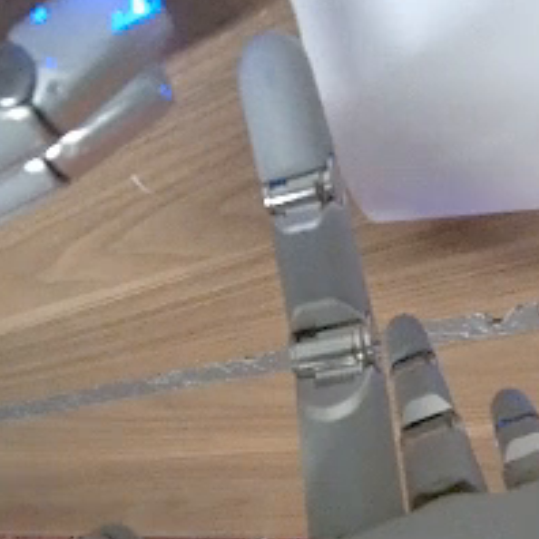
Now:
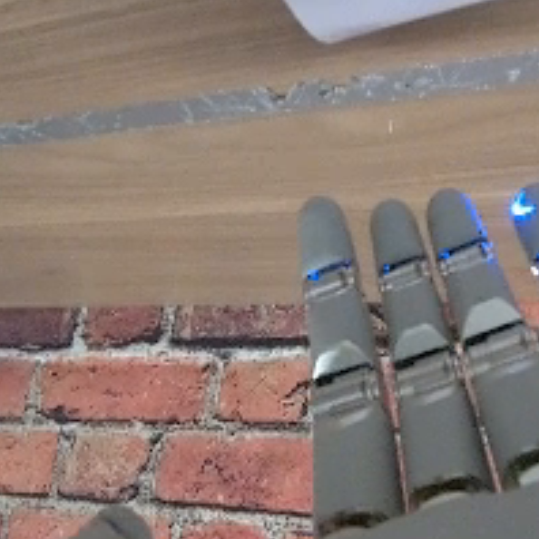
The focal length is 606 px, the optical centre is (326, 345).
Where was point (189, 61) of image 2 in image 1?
[410, 292]
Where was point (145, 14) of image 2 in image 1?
[377, 255]
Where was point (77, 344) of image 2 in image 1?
out of view
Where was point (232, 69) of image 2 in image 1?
[451, 297]
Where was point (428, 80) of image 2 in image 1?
out of view
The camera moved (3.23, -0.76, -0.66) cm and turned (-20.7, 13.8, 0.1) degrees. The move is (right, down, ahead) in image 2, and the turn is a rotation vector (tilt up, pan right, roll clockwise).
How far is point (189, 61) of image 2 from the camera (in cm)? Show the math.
Same point in image 1: (410, 292)
Lens distortion: small, but non-square pixels can throw off triangulation
Depth by eye ≈ 26.1 cm
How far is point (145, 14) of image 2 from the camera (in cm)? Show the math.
Same point in image 1: (377, 255)
Lens distortion: small, but non-square pixels can throw off triangulation
Depth by eye ≈ 23.9 cm
